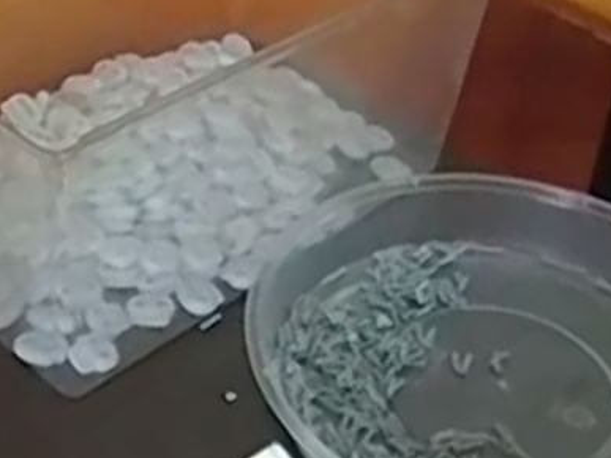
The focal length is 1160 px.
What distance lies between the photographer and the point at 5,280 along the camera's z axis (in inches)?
21.71

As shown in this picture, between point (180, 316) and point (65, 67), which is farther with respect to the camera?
point (65, 67)

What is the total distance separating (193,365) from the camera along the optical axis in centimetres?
53.3

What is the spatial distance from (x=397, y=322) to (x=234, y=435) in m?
0.10

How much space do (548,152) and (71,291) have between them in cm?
127.3

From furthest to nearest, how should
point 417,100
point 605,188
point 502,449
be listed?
point 605,188, point 417,100, point 502,449

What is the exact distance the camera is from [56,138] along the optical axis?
616 mm

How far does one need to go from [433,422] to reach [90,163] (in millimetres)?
229

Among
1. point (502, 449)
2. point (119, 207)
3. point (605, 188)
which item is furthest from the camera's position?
point (605, 188)

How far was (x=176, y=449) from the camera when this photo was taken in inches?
20.10

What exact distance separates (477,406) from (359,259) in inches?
4.34

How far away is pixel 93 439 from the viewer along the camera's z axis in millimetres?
509

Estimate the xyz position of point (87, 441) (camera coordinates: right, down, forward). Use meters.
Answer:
(-0.095, 0.092, 0.508)

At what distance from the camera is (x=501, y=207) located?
620 mm

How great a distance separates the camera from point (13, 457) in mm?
503

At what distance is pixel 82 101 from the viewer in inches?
25.38

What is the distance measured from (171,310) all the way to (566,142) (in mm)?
1233

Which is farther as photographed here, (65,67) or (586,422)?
(65,67)

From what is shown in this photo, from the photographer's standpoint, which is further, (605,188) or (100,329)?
(605,188)

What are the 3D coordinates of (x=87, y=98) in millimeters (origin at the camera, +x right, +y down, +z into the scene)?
(-122, -73, 647)

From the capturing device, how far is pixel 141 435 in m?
0.51

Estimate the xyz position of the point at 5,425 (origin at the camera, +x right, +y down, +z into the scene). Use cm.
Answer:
(-13.0, 8.5, 50.4)

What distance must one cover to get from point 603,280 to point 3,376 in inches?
11.87
